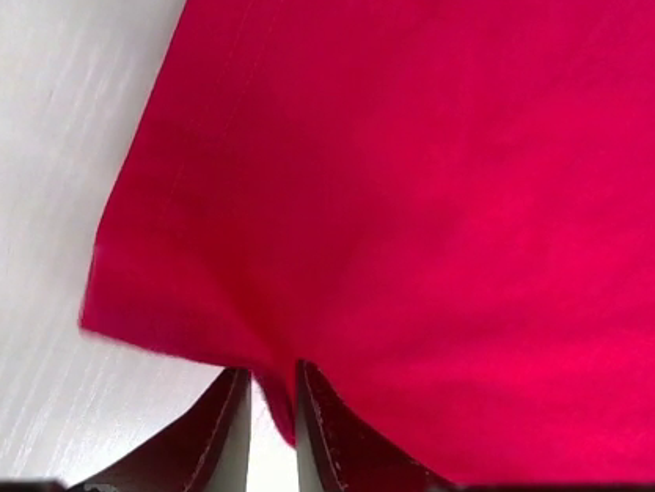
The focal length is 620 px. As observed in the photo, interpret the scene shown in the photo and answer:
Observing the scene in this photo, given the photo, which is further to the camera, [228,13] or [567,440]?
[567,440]

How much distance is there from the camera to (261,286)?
16.9 centimetres

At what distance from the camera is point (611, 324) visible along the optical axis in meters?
0.181

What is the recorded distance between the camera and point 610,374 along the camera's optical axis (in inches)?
7.29

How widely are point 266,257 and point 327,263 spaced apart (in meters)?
0.017

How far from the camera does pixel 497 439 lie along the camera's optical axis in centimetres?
18.8

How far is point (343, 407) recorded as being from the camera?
110mm

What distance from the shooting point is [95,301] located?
166mm

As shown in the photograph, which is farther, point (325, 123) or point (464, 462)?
point (464, 462)

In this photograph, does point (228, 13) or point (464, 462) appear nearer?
point (228, 13)

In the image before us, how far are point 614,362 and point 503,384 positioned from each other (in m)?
0.033

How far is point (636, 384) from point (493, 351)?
0.046 m

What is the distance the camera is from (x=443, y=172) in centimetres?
16.5

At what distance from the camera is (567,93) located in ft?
0.534

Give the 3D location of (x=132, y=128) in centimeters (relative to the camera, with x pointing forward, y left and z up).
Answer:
(15.6, 5.0, 3.0)

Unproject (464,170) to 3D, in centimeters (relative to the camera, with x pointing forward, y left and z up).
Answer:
(16.6, -3.5, 1.9)

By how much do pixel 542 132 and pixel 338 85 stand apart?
54mm

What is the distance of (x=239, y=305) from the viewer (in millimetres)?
170

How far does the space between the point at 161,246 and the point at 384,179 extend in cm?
6.1

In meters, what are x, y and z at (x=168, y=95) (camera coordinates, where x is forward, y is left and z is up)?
(0.153, 0.040, 0.037)

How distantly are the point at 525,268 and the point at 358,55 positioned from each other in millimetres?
73
